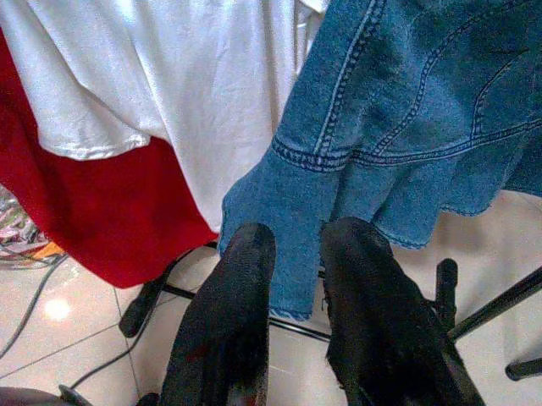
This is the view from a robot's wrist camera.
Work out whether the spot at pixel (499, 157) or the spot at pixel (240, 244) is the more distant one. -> spot at pixel (499, 157)
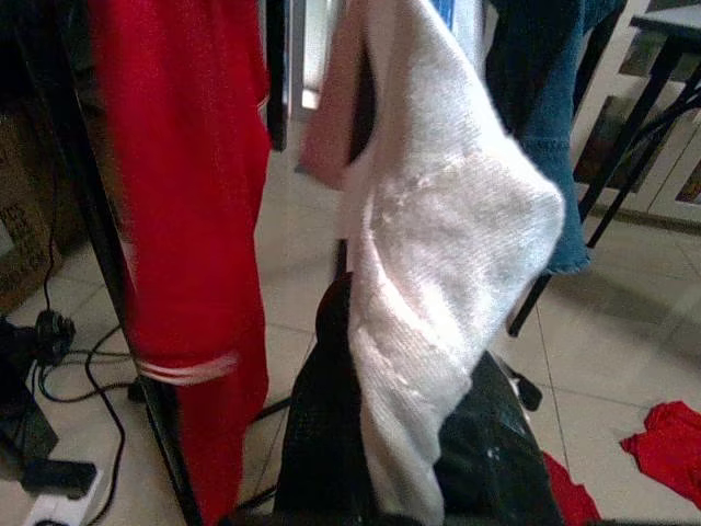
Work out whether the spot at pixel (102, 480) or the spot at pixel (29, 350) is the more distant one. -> spot at pixel (29, 350)
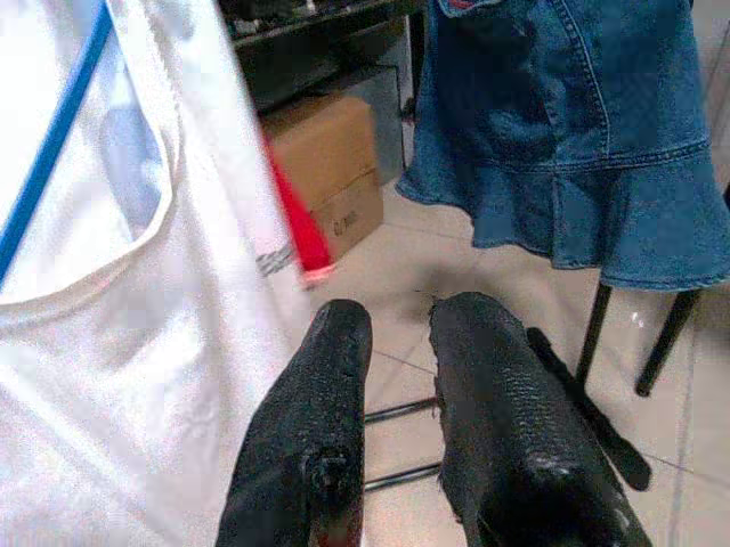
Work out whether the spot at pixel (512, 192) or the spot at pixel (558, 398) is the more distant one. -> spot at pixel (512, 192)
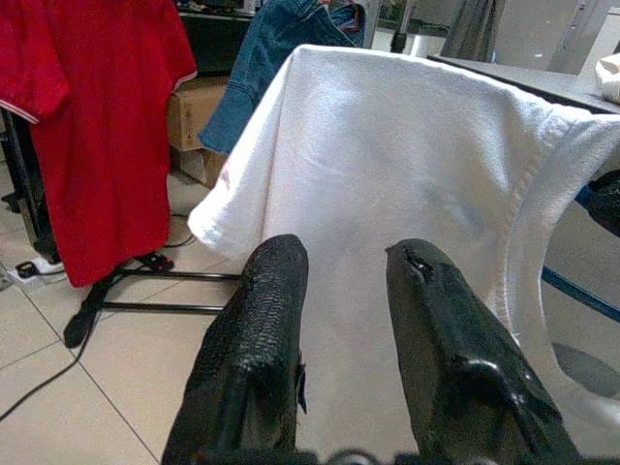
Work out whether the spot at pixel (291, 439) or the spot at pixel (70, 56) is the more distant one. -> spot at pixel (70, 56)
